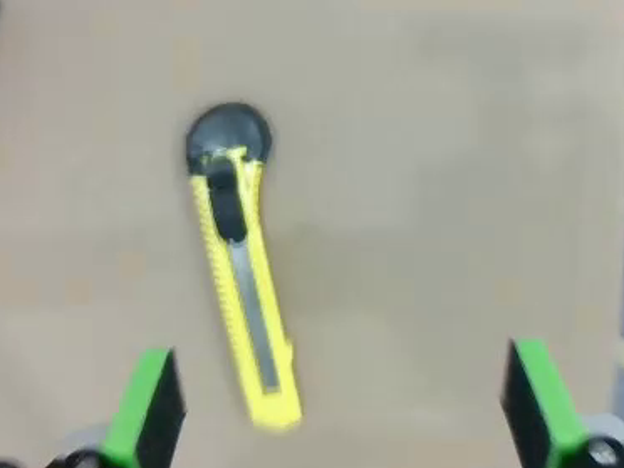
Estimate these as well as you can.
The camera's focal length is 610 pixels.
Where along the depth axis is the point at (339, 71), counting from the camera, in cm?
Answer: The camera is 25.9 cm from the point at (339, 71).
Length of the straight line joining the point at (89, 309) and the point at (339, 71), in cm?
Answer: Straight line: 16.2 cm.
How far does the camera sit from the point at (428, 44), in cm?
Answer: The point at (428, 44) sits about 25.7 cm away.
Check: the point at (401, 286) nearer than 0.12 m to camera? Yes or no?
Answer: no
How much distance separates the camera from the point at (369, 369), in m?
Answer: 0.283 m, roughly.
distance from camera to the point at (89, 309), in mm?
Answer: Maybe 279 mm.
